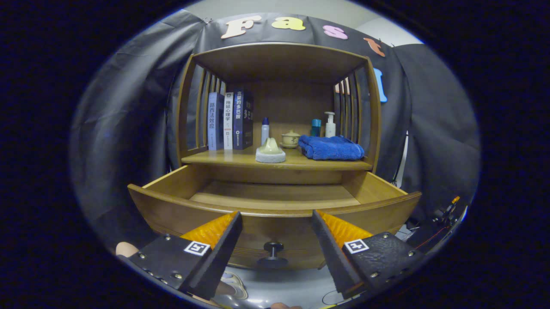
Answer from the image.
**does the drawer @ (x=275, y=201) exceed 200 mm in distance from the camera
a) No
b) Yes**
b

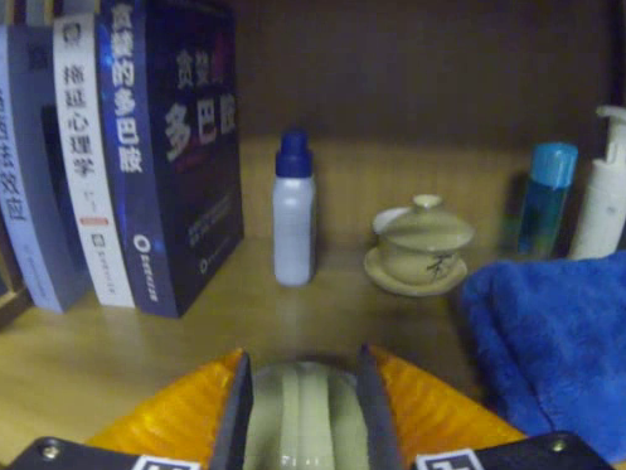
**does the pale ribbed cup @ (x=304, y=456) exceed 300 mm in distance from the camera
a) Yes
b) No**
b

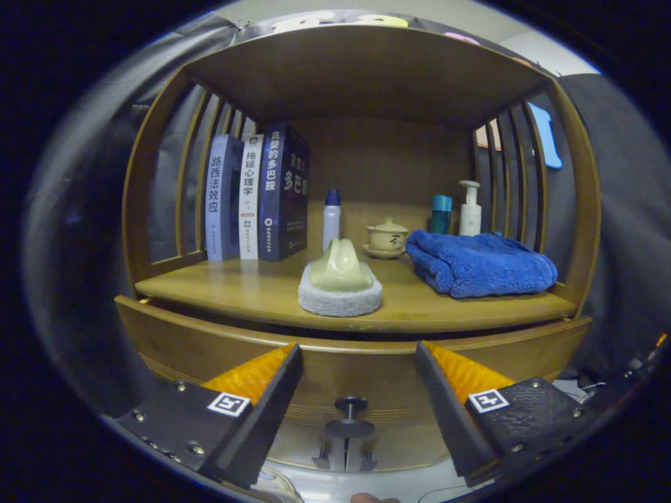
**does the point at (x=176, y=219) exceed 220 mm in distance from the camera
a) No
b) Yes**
b

